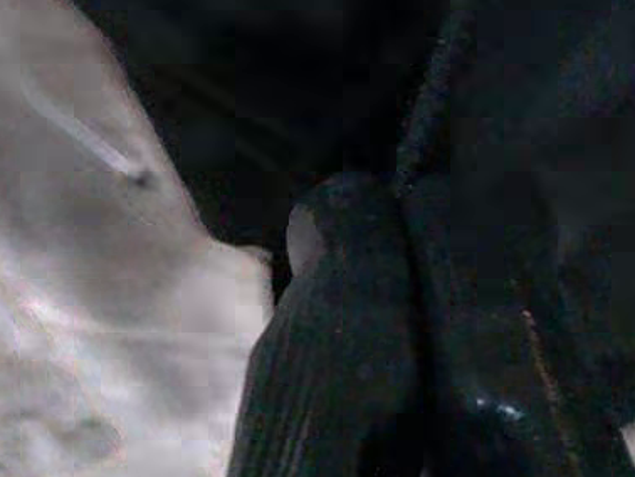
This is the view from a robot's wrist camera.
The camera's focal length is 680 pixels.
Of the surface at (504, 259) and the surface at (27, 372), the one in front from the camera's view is the surface at (504, 259).
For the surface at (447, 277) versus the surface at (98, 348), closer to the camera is the surface at (447, 277).
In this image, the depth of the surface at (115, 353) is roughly eighty-three centimetres.
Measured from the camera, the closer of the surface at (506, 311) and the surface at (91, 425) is the surface at (506, 311).
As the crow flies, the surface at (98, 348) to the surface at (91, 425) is nine centimetres.
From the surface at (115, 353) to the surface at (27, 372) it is ten centimetres.
